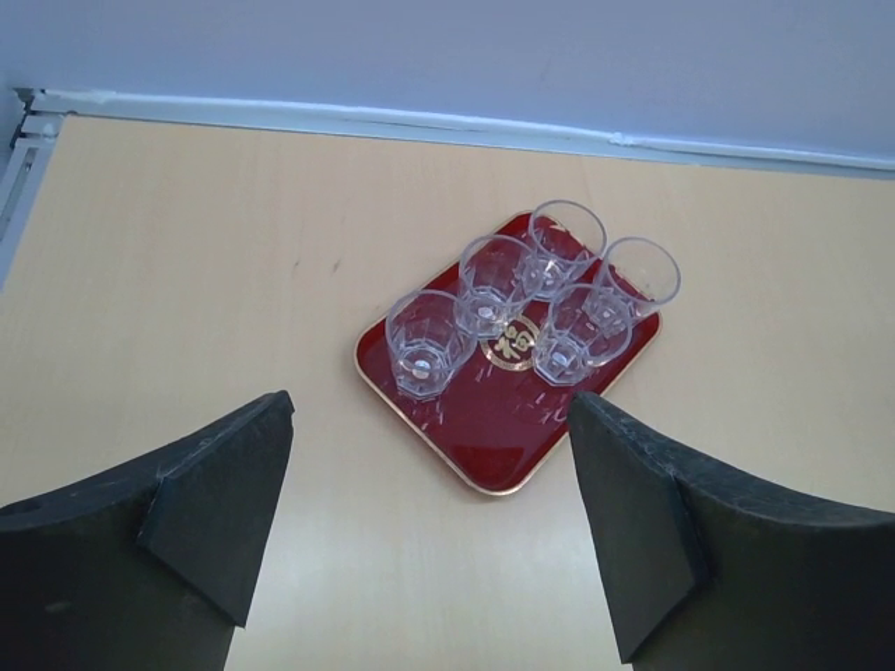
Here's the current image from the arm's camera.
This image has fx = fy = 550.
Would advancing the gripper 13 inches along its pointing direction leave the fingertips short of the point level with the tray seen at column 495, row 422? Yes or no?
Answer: no
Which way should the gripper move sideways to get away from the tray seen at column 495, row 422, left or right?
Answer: left
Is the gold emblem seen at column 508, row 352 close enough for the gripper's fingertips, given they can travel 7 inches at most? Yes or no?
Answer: no
